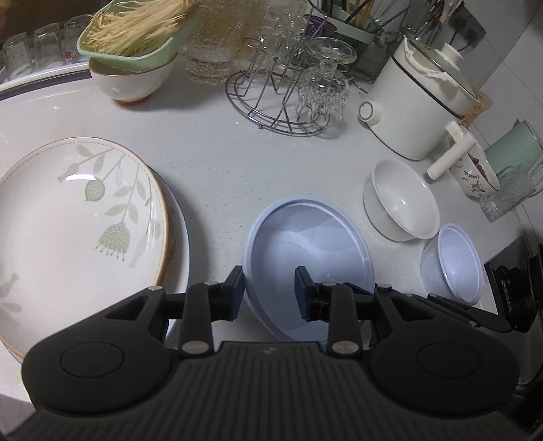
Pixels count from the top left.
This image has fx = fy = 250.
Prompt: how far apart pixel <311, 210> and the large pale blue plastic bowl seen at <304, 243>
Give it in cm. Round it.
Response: It's about 3cm.

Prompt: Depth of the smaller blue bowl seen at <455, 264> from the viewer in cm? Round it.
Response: Its depth is about 30cm.

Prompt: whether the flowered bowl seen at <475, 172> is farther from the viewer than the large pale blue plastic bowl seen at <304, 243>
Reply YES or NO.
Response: YES

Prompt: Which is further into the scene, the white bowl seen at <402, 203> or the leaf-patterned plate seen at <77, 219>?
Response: The white bowl, it's more distant.

